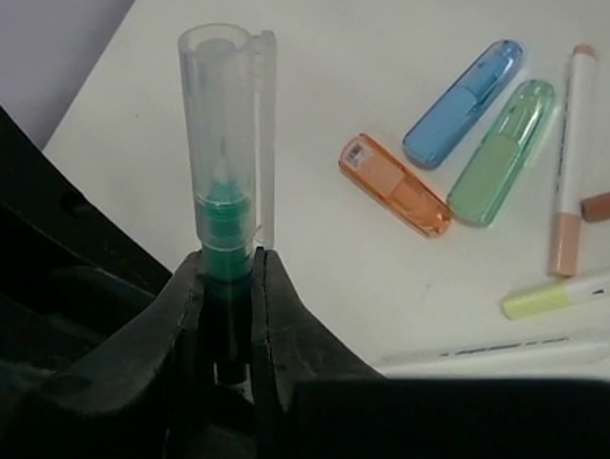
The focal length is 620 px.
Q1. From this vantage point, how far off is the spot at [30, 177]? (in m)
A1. It's roughly 0.156 m from the lens.

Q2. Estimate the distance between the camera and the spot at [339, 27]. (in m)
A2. Looks like 0.435 m.

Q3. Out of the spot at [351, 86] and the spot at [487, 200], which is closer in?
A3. the spot at [487, 200]

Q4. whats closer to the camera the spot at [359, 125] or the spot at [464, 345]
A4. The spot at [464, 345], by the look of it.

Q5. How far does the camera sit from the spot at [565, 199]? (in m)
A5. Looks like 0.315 m.

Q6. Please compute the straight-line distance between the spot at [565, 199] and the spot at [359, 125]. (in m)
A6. Close to 0.141 m.

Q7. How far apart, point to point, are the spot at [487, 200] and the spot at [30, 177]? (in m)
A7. Best guess: 0.247 m.

